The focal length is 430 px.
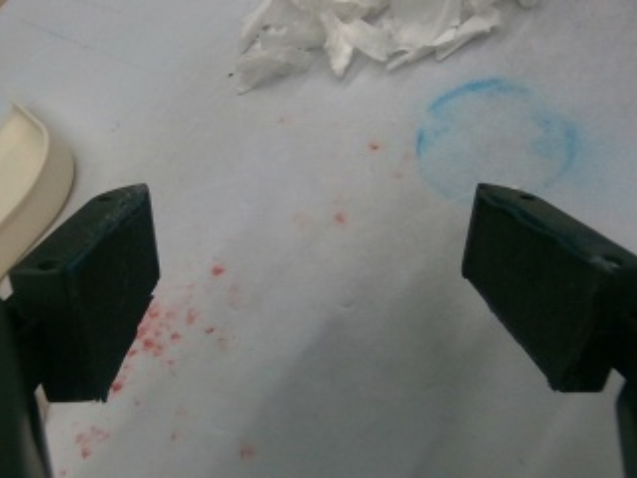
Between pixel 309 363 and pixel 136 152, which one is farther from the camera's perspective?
pixel 136 152

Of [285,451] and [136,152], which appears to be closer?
[285,451]

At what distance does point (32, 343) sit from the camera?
0.226 ft

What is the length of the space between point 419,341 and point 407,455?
2.8 cm

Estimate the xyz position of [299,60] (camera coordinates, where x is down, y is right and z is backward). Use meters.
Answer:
(-0.076, -0.008, -0.184)

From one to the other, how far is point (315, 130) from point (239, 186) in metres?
0.035

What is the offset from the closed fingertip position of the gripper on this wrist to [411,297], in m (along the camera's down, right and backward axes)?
(0.021, 0.029, -0.016)

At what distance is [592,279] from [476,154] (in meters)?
0.077

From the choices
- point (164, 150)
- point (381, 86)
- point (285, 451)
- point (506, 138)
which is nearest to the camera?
point (285, 451)

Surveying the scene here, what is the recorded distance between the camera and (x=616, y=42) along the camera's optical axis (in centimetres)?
14.1

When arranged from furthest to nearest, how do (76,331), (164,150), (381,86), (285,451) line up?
1. (164,150)
2. (381,86)
3. (285,451)
4. (76,331)

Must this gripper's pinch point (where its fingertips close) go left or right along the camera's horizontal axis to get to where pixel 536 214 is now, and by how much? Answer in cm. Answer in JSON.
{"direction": "right", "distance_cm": 4.3}

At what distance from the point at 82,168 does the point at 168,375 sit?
0.118m

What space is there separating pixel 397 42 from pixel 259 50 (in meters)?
0.064

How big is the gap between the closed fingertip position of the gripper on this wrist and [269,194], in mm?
52

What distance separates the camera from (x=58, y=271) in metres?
0.068

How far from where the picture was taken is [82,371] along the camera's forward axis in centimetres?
7.4

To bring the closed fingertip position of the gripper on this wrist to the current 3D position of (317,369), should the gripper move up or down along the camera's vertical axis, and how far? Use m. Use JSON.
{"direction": "down", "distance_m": 0.041}

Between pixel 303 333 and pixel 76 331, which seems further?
pixel 303 333

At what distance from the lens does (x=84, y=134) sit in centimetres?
20.9

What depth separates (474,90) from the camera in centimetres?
14.9

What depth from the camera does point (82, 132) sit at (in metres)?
0.210

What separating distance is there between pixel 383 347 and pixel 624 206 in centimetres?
7.3

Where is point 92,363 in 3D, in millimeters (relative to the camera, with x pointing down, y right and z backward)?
(22, -41, -75)

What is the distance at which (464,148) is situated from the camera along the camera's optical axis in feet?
0.461

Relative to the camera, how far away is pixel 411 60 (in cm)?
16.3

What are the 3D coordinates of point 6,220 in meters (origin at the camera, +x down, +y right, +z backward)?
(-0.008, -0.127, -0.166)
